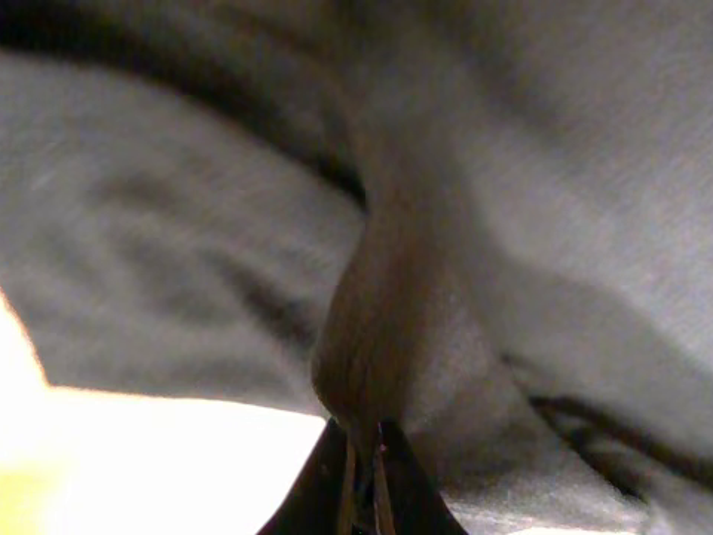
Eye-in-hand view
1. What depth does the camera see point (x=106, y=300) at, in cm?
around 13.5 centimeters
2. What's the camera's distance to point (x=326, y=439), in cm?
around 8.0 centimeters
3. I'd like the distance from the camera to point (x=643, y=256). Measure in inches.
around 4.7 inches
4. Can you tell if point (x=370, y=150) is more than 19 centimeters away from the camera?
no
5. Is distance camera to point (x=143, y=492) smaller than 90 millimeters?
no
